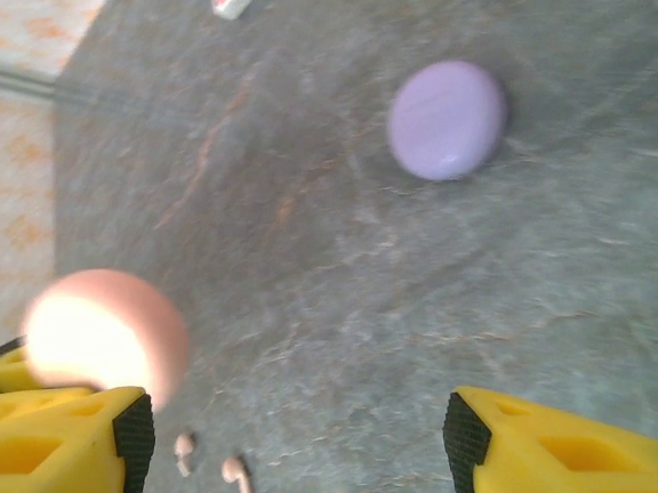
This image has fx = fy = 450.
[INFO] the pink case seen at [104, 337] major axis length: 4.9 centimetres
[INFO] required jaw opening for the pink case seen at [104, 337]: 3.3 centimetres
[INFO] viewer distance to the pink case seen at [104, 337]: 12.3 centimetres
